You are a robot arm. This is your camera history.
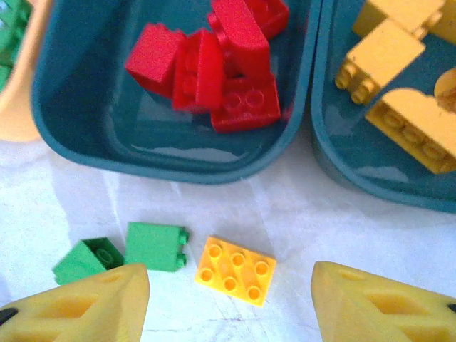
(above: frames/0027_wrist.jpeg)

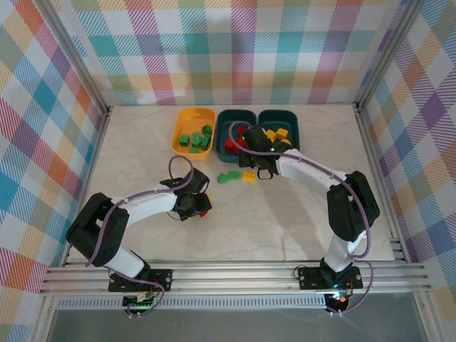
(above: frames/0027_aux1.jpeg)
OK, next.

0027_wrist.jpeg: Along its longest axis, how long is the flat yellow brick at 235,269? 4.8 cm
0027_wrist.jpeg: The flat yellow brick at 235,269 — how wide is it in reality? 3.1 cm
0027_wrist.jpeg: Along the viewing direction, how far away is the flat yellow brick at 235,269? 18.2 cm
